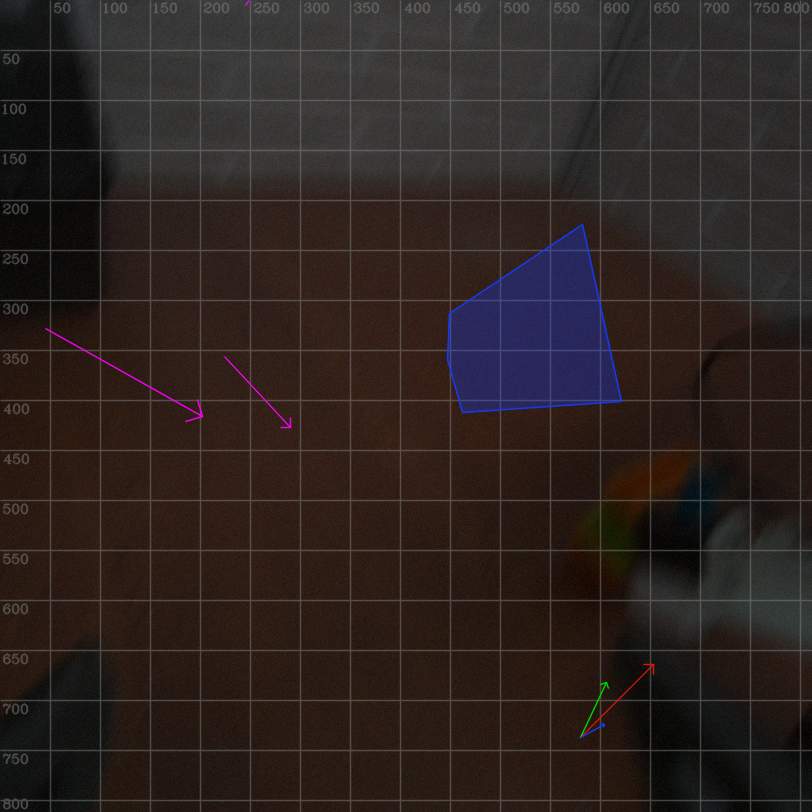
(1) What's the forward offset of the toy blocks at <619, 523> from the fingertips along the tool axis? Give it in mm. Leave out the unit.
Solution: 157
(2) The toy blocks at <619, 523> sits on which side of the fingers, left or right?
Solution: right
